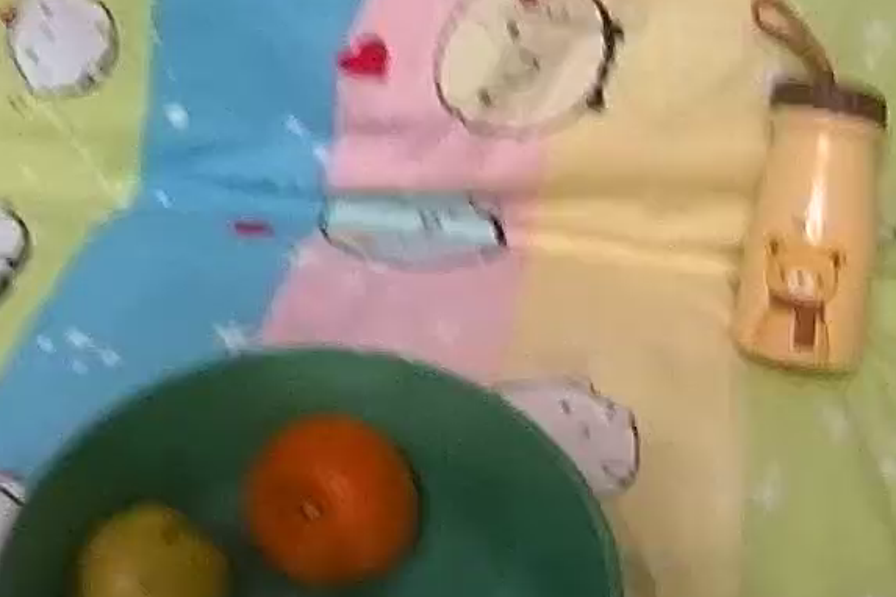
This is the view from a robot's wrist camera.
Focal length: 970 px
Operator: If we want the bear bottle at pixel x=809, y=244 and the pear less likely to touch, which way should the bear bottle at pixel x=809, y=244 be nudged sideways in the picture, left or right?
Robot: right
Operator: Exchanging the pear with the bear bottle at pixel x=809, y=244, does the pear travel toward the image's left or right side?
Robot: right
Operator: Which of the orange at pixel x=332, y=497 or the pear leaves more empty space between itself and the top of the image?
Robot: the pear
